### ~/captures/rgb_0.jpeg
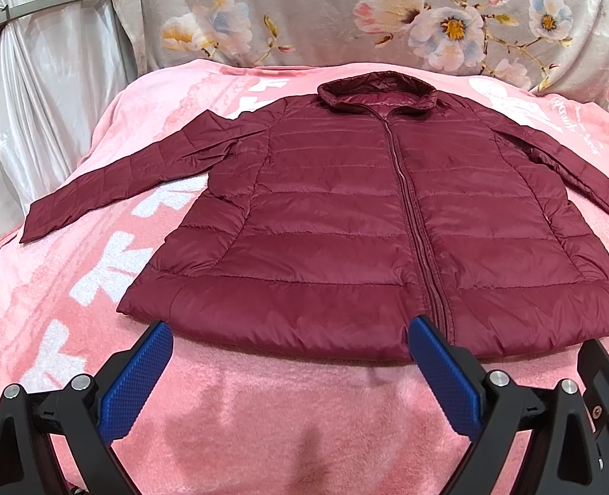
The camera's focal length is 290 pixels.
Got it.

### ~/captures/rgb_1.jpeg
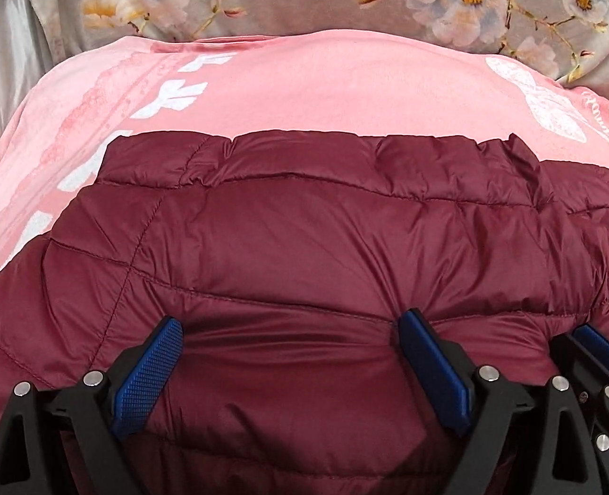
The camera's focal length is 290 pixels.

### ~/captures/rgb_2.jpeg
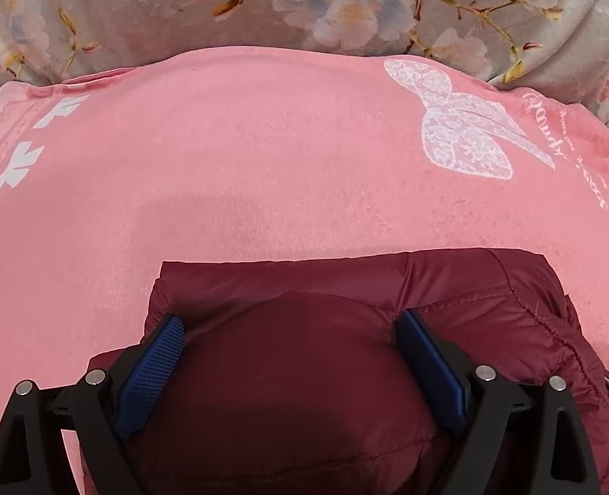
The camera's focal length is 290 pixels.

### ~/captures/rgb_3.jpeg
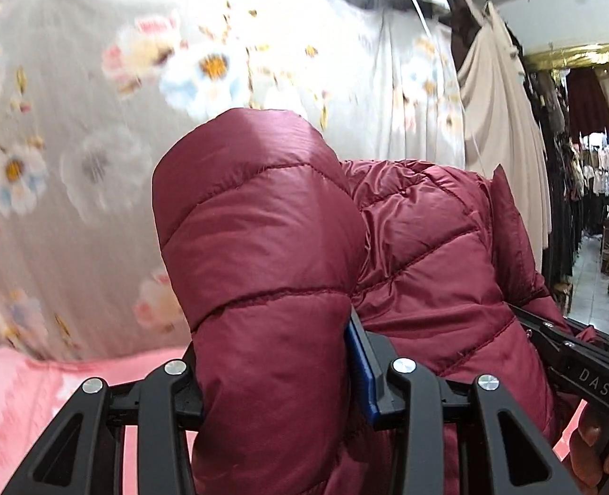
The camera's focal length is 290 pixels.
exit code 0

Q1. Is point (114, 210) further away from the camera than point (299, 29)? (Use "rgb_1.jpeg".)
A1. no

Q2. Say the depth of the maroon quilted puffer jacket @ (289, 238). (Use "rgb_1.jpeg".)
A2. 122 mm

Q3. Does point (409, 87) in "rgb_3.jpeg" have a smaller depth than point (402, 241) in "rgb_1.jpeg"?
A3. no

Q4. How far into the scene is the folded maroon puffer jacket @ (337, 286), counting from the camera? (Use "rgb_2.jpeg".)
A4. 136 mm

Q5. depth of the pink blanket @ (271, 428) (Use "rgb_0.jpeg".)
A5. 170 mm

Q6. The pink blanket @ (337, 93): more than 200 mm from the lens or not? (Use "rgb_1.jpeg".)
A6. yes

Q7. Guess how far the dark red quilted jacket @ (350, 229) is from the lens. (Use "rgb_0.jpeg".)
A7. 268 mm

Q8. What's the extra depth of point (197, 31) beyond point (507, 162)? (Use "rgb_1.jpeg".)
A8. 303 mm

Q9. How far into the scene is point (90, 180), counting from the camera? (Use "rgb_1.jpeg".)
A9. 238 mm

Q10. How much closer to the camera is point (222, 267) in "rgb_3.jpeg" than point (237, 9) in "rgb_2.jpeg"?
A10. 228 mm

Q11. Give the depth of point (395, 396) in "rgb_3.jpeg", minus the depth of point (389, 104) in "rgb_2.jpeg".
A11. -228 mm

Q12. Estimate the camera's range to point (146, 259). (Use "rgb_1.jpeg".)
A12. 119 mm

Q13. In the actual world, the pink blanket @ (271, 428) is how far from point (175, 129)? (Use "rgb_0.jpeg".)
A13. 578 mm

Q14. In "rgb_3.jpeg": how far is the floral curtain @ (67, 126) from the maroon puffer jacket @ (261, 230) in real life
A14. 625 mm

